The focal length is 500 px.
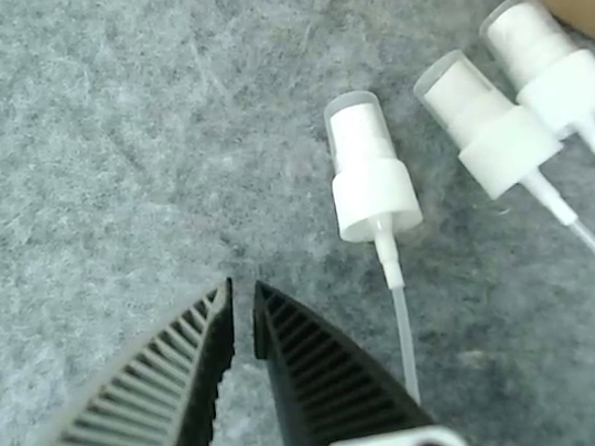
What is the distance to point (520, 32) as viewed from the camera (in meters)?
0.131

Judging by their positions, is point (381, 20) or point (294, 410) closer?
point (294, 410)

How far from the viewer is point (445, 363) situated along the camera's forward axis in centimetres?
13.1

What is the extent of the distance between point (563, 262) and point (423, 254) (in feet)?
0.118

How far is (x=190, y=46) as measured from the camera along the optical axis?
15.8 centimetres

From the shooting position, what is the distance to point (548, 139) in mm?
123

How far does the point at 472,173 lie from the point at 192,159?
8.0 centimetres

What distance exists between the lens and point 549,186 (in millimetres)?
130

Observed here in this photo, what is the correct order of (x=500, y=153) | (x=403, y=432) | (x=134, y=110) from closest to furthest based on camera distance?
(x=403, y=432) < (x=500, y=153) < (x=134, y=110)

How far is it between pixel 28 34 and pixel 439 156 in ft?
0.451

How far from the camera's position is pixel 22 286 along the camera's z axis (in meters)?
0.148

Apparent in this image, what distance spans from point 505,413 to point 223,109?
11.5cm

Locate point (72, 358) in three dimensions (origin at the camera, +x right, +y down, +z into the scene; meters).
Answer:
(-0.065, 0.039, 0.142)

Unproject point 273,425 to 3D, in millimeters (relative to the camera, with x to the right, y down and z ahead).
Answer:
(-6, 54, 132)

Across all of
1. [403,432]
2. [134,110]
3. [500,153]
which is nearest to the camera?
[403,432]

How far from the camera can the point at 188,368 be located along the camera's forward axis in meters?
0.098

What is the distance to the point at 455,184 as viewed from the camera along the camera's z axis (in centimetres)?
14.0

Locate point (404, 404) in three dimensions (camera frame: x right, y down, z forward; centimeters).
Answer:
(1.9, 3.3, 8.9)

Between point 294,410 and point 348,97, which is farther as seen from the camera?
point 348,97

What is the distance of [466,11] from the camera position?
0.492 feet

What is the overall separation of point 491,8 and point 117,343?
0.478 feet

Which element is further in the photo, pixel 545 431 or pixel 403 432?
pixel 545 431

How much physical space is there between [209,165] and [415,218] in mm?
63
